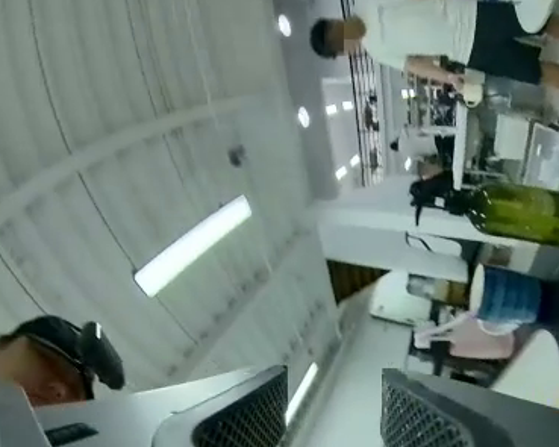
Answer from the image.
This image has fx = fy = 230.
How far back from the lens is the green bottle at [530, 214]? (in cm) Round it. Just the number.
14
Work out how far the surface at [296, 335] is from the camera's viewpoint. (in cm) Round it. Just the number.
352
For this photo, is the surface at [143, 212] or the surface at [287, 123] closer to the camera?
surface at [143, 212]
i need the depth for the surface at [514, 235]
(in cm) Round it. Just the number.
16
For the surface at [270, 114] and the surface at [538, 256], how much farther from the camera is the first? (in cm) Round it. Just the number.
242
